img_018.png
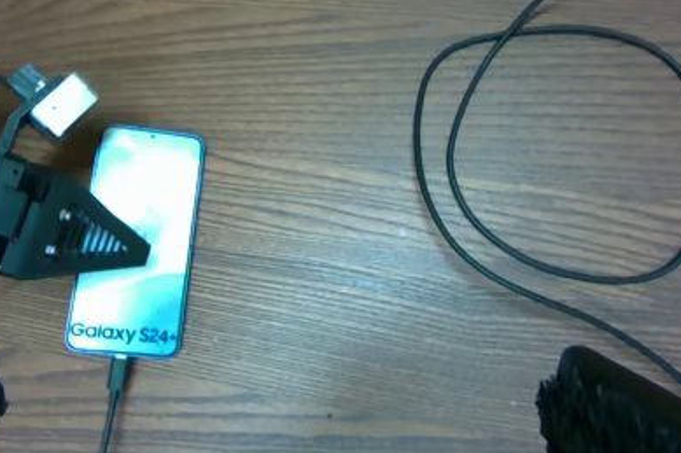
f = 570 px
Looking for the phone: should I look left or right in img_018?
left
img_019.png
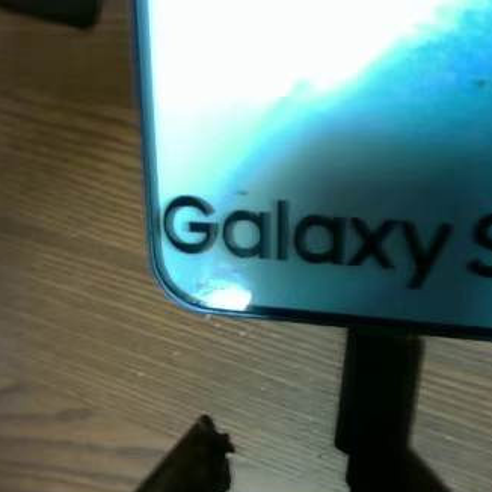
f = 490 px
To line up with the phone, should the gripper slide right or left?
right
